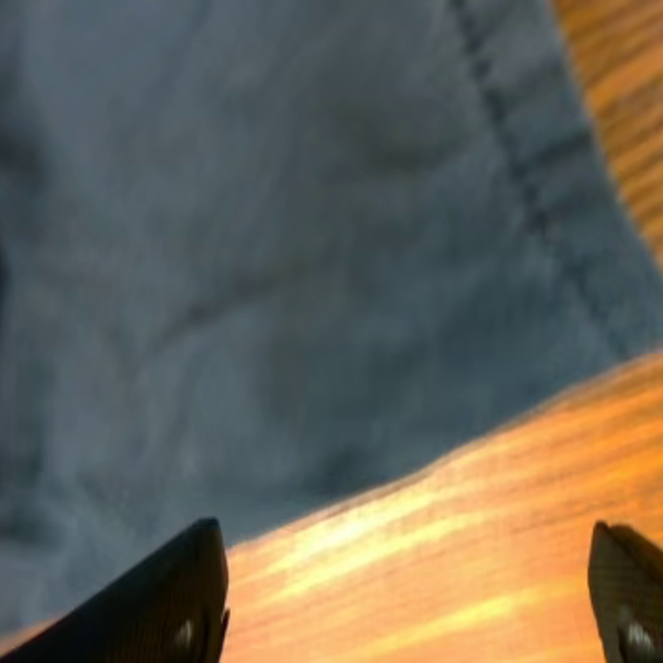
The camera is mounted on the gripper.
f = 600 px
Distance the end effector must still advance to draw level with the blue fabric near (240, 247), in cm?
=> 4.2
How big a vertical shift, in the gripper's frame, aims the gripper at the blue fabric, in cm? Count down as positive.
=> -3.7
Determine whether the blue fabric is positioned to the right of the gripper in the frame.
=> No
